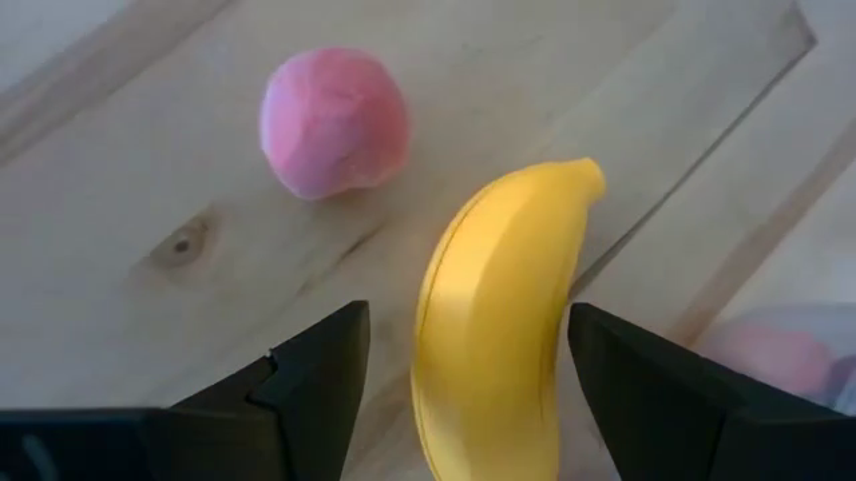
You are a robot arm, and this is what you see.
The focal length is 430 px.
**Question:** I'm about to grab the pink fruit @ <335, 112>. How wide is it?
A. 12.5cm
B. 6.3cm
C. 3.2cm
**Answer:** C. 3.2cm

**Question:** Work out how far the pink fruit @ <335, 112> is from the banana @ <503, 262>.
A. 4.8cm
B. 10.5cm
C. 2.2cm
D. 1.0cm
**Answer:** A. 4.8cm

